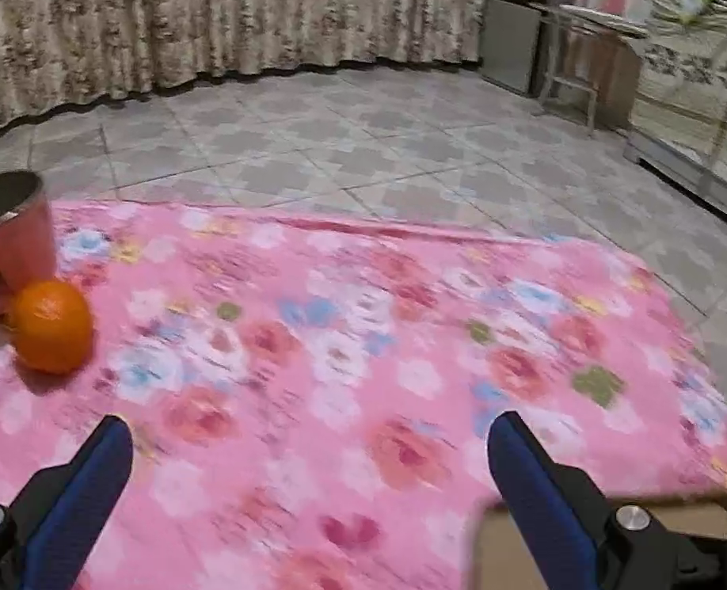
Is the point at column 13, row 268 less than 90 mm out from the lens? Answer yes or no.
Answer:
No.
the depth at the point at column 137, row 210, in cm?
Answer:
33.6
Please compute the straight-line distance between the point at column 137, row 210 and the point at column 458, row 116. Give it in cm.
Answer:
189.9
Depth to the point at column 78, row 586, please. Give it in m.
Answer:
0.139
